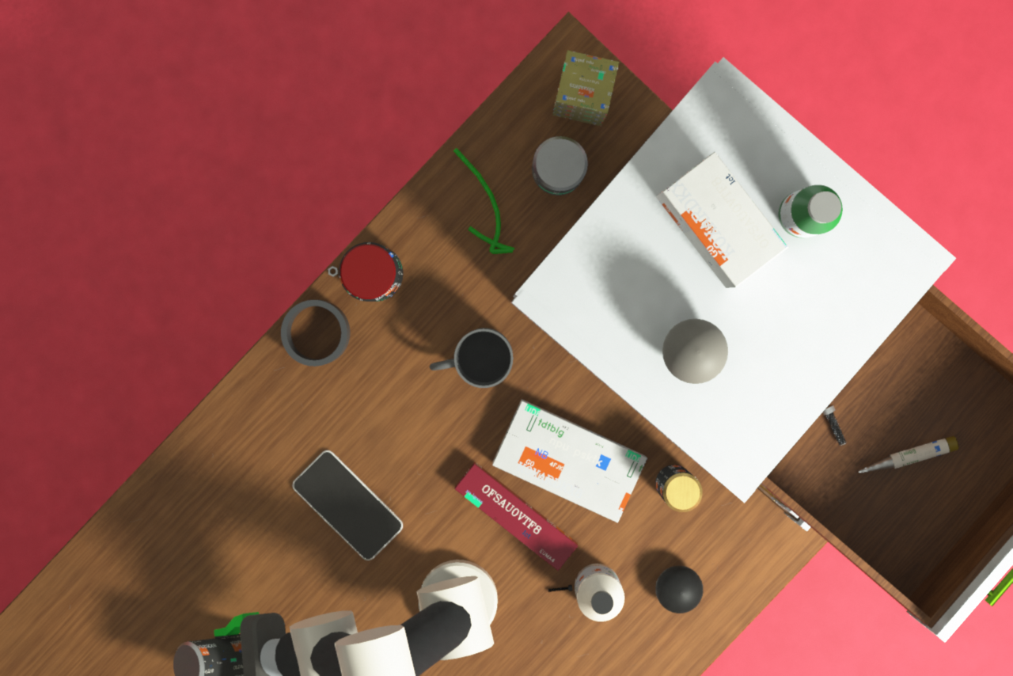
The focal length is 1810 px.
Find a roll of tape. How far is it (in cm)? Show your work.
Location: (289, 341)
Edges: (281, 333), (350, 333)
Size in pixels = 350 − 281 = 69 px
Real size ≈ 9.8 cm
Depth = focal length × real size / size in pixels = 1810 × 9.8 / 69 = 257.1 cm
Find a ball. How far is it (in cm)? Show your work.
Location: (695, 351)
Edges: (662, 351), (727, 351)
Size in pixels = 727 − 662 = 65 px
Real size ≈ 6.5 cm
Depth = focal length × real size / size in pixels = 1810 × 6.5 / 65 = 181.0 cm
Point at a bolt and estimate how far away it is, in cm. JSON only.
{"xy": [834, 424], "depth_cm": 202.8}
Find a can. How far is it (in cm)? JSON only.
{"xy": [678, 488], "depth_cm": 242.8}
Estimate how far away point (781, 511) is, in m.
2.563
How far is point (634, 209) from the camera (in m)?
1.873
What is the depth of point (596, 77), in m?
2.381
